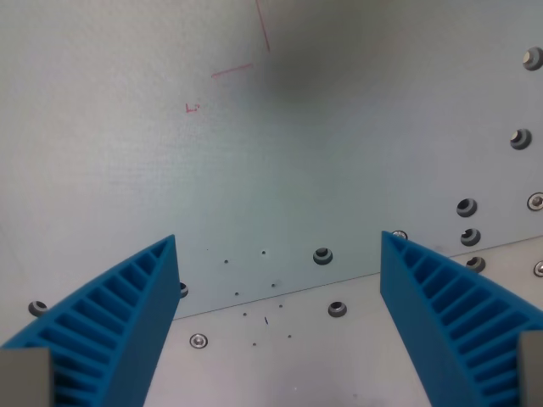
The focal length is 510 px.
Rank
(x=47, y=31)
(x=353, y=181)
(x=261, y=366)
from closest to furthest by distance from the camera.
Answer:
1. (x=47, y=31)
2. (x=353, y=181)
3. (x=261, y=366)

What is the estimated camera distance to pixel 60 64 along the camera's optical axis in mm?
405

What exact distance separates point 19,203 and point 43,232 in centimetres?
3.3

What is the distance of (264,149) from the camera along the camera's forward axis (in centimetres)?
43.9

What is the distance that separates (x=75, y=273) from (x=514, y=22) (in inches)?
16.99

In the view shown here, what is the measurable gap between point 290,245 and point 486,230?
0.181 m

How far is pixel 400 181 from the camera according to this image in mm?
454

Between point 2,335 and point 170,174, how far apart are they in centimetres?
24.3

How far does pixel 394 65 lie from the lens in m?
0.413

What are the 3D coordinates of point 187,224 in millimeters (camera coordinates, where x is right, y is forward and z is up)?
(-78, 466, -8)

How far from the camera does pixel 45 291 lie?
49.1cm

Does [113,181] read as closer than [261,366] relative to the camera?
Yes

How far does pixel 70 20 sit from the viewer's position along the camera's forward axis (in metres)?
0.392

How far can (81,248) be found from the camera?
1.552 feet

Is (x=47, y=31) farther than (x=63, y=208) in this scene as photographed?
No

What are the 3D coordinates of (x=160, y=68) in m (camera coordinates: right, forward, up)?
(-0.088, 0.408, 0.116)

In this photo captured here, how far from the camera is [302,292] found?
1.643 feet

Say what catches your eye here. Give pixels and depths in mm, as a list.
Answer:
- pale bench [126,169]: 443 mm
